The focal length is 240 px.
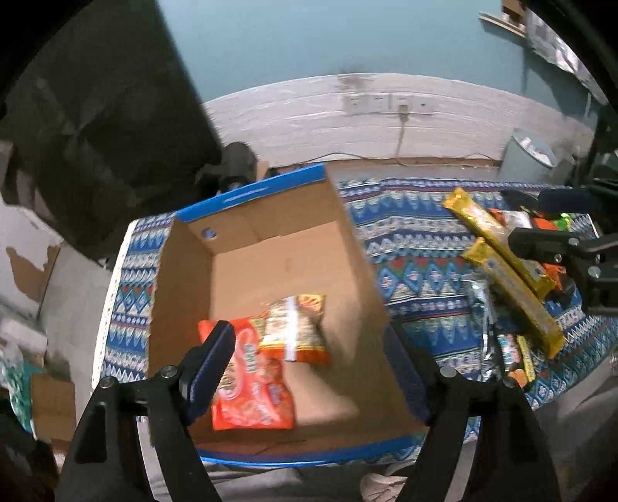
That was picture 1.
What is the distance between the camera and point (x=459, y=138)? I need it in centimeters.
Approx. 75.6 centimetres
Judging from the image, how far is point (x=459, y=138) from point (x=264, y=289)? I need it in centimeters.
Approx. 99.0 centimetres
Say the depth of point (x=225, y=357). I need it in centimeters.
Approx. 9.2 centimetres
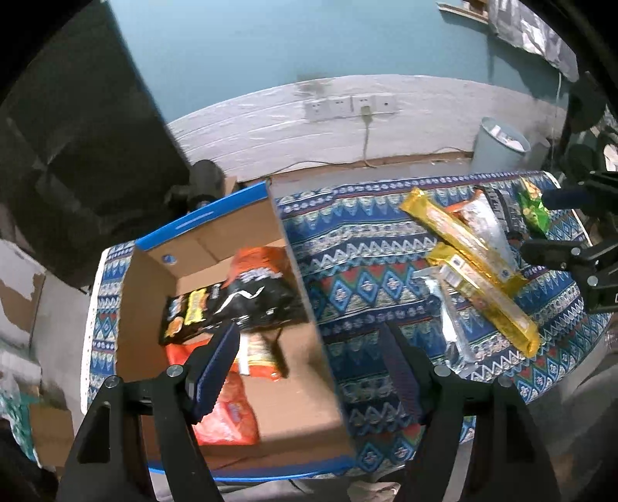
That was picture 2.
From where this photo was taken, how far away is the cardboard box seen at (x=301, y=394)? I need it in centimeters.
Approx. 24.4 centimetres
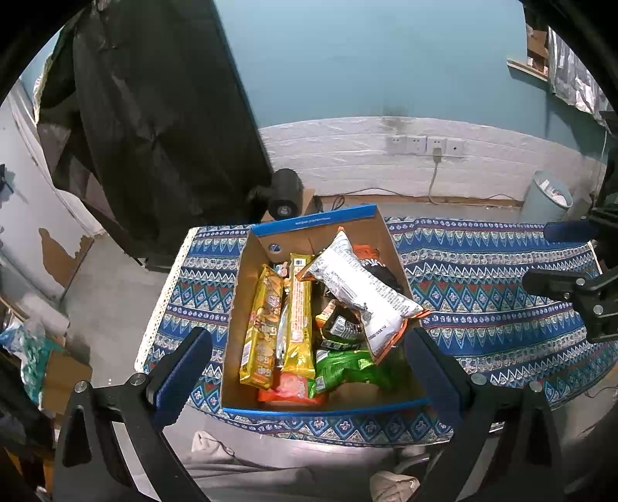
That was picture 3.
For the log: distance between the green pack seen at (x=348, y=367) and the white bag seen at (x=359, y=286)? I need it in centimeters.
Approx. 10.9 centimetres
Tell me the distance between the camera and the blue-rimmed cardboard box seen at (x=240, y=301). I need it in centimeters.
Approx. 32.2 centimetres
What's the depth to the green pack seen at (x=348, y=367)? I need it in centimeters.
Approx. 26.6 centimetres
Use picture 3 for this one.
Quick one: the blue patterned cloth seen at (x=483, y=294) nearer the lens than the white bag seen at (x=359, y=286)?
No
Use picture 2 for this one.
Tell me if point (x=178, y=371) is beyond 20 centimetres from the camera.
No
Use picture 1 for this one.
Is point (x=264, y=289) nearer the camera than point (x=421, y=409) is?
No
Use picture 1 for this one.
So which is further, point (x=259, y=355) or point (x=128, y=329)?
Point (x=128, y=329)
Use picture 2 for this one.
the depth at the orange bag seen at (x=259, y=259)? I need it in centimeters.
Approx. 23.5 centimetres
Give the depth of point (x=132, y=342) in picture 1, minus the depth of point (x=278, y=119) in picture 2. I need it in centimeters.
-41.4 centimetres
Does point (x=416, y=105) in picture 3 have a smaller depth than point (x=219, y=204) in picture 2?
No
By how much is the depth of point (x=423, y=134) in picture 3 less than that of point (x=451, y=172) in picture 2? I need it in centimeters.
12.5 centimetres
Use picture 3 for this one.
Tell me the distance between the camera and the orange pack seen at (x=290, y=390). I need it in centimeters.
Approx. 28.1 centimetres
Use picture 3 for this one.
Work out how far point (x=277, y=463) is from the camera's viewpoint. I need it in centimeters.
Approx. 50.9 centimetres
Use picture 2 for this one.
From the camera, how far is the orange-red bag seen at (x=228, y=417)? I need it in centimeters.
Approx. 21.3 centimetres
